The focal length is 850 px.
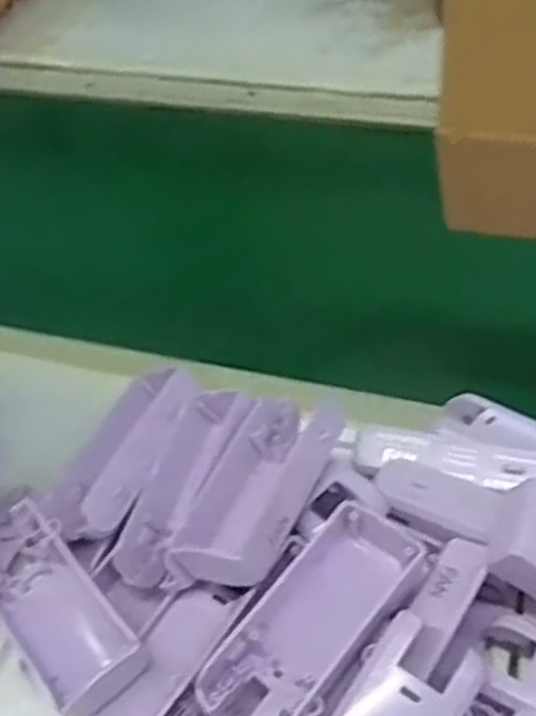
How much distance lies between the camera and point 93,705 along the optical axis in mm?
370

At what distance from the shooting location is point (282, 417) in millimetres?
447

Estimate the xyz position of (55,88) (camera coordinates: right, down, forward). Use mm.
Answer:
(-210, -266, 865)

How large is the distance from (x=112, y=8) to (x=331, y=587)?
2.575 feet

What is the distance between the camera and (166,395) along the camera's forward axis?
47.0 centimetres

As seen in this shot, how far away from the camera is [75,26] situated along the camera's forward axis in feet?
3.117

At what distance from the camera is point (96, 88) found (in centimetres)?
85.8

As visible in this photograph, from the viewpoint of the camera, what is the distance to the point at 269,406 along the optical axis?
1.463 feet

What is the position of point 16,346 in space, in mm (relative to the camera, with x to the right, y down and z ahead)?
(-175, -6, 599)

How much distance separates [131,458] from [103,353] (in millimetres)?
157

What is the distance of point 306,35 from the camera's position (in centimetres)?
83.9

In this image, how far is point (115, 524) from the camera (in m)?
0.427

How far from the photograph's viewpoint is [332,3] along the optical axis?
87.8 centimetres

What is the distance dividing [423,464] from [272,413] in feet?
0.272

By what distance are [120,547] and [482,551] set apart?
17.9 centimetres

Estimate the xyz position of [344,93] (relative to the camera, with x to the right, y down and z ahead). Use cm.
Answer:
(6.9, -23.3, 76.3)
